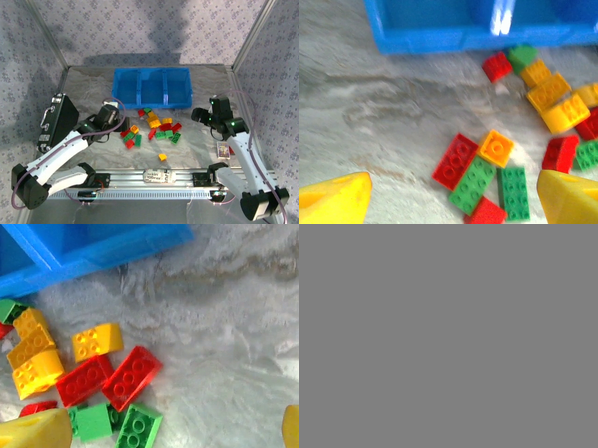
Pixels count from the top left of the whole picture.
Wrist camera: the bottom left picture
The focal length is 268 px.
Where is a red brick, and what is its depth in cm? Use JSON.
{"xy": [131, 377], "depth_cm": 28.1}
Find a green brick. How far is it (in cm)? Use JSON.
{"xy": [134, 440], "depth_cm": 27.0}
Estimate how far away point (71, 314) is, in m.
0.34
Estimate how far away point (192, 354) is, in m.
0.28
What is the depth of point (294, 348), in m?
0.25
